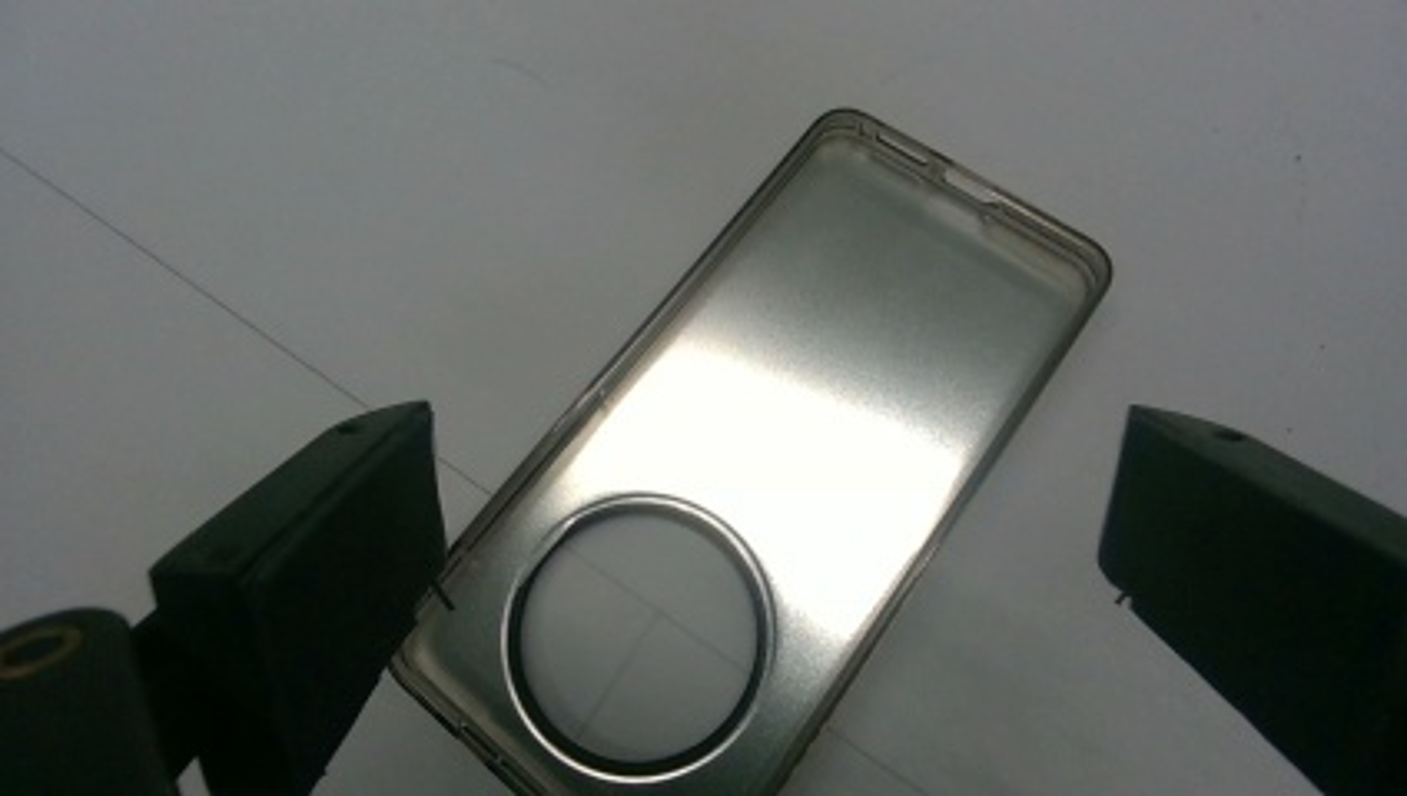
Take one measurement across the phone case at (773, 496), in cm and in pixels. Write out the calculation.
True span ≈ 8.4 cm
Edge pixels: (594, 380), (911, 586)
Span in pixels = √((911 - 594)² + (586 - 380)²) = 378 px
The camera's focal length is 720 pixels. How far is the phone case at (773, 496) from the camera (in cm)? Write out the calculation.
Distance from the camera = focal length × true span / span in pixels = 720 × 8.4 / 378 = 16.0 cm
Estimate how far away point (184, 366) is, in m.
0.18
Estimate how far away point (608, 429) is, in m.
0.17
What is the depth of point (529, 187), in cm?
18.8
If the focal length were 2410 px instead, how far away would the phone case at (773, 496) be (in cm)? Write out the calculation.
Distance from the camera = focal length × true span / span in pixels = 2410 × 8.4 / 378 = 53.6 cm
